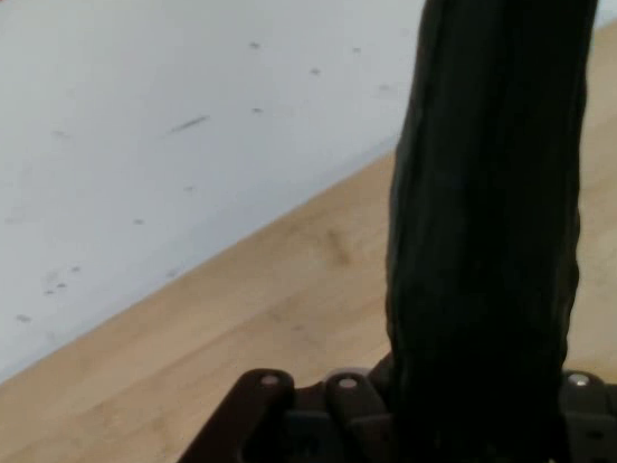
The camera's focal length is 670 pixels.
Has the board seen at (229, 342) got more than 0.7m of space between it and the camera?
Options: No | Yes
No

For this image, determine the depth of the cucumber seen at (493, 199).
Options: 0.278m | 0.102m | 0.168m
0.102m

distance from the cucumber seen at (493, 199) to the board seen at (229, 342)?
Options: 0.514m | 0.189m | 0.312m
0.312m

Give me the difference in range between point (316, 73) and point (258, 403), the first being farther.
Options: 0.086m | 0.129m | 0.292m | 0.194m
0.292m

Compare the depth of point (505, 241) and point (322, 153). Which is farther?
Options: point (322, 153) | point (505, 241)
point (322, 153)

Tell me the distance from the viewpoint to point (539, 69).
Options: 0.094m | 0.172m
0.094m

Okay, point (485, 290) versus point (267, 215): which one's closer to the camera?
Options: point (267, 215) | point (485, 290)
point (485, 290)

